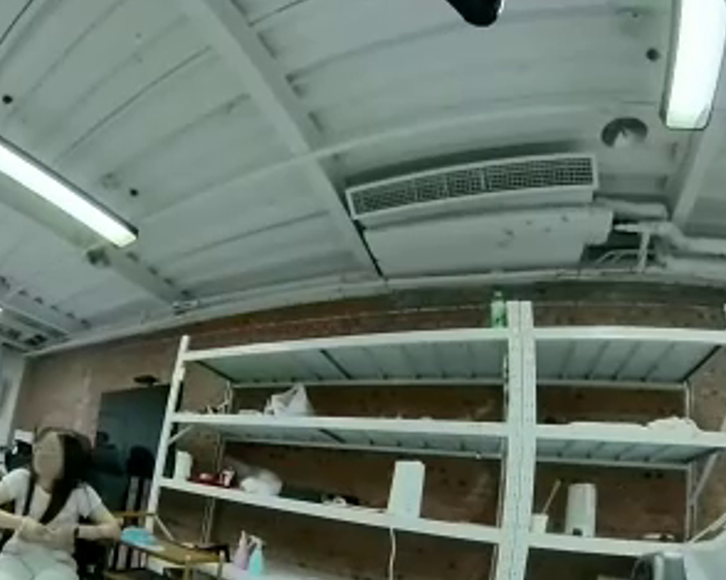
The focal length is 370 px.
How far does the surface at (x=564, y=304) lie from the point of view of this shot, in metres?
Depth: 2.243 metres.
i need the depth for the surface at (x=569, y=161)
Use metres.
Somewhere near 1.796 metres.
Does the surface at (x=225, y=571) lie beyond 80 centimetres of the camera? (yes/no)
Yes.
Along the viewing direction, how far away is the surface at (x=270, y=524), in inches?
77.9 inches.
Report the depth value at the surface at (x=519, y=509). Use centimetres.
120.6 centimetres from the camera.
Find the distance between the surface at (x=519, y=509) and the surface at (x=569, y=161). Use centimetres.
They're about 153.0 centimetres apart.
